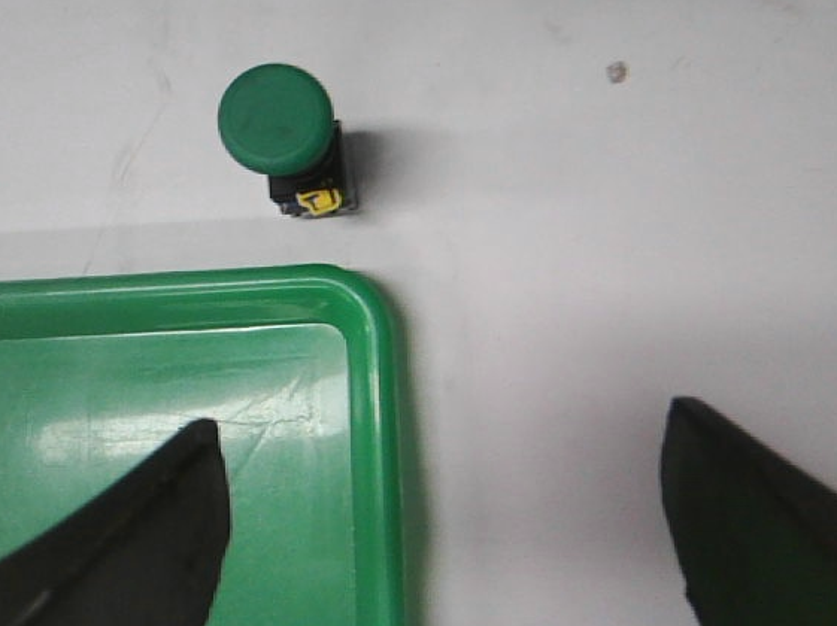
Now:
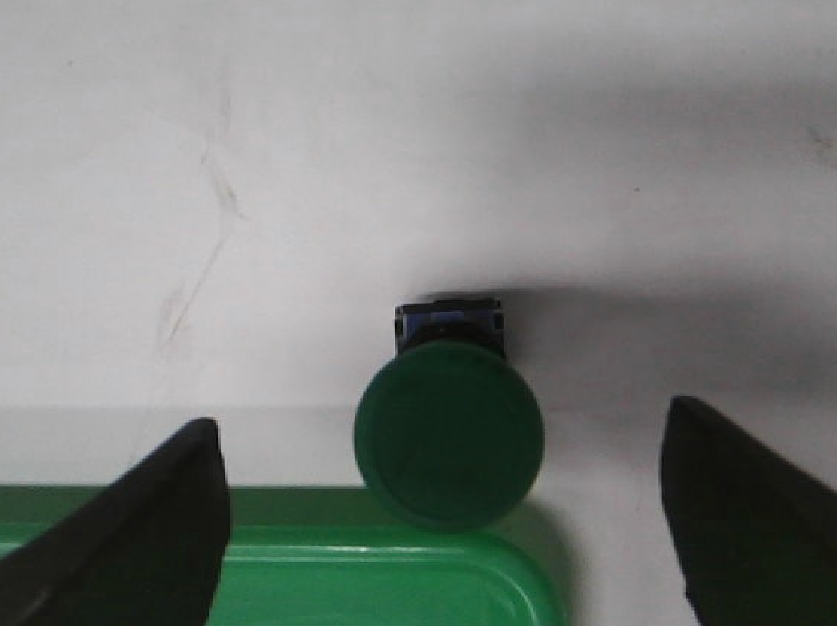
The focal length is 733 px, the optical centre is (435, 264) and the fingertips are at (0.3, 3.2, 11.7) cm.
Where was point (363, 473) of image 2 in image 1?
[222, 135]
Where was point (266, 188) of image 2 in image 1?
[191, 76]
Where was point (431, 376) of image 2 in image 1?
[263, 76]
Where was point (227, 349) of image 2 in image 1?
[161, 183]
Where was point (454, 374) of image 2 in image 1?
[276, 76]
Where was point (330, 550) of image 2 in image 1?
[216, 285]
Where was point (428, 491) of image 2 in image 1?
[261, 141]
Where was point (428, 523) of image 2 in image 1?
[264, 161]
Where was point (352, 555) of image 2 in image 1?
[233, 283]
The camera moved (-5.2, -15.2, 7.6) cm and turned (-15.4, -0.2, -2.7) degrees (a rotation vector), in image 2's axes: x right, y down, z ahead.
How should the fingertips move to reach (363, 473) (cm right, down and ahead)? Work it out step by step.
Same point in image 1: (222, 135)
Lens distortion: small
With the camera's turn undone = (222, 135) rotated by (15.4, 0.2, 2.7) degrees = (217, -95)
Shift in y = -95 − 473 = -568 px
Pixels from centre = -95 − 264 = -359 px
Depth = (focal length × move down − pixels from centre × move ahead) / shift = (733 × (-15.2) − (-359) × 7.6) / (-568) = (-11141.6 − (-2728.4)) / (-568) = -8413.2 / (-568) = 14.8 cm
Right of the camera = (x − centre x) × depth / focal length = (363 − 435) × 14.8 / 733 = -1.5 cm
Down from the camera = (y − centre y) × depth / focal length = (473 − 264) × 14.8 / 733 = 4.2 cm
From the fingertips = (right, down, depth) − fingertips = (-1.5, 4.2, 14.8) − (0.3, 3.2, 11.7) = (-1.8, 1.0, 3.1) cm
If I closed now, would that point be between the fingertips? no
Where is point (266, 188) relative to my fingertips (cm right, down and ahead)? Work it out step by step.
Same point in image 1: (191, 76)
Lens distortion: small
With the camera's turn undone = (191, 76) rotated by (15.4, 0.2, 2.7) degrees = (180, -168)
Shift in y = -168 − 188 = -356 px
Pixels from centre = -168 − 264 = -432 px
Depth = (focal length × move down − pixels from centre × move ahead) / shift = (733 × (-15.2) − (-432) × 7.6) / (-356) = (-11141.6 − (-3283.2)) / (-356) = -7858.4 / (-356) = 22.1 cm
Right of the camera = (x − centre x) × depth / focal length = (266 − 435) × 22.1 / 733 = -5.1 cm
Down from the camera = (y − centre y) × depth / focal length = (188 − 264) × 22.1 / 733 = -2.3 cm
From the fingertips = (right, down, depth) − fingertips = (-5.1, -2.3, 22.1) − (0.3, 3.2, 11.7) = (-5.4, -5.5, 10.4) cm
If I closed now, would that point be between the fingertips? no
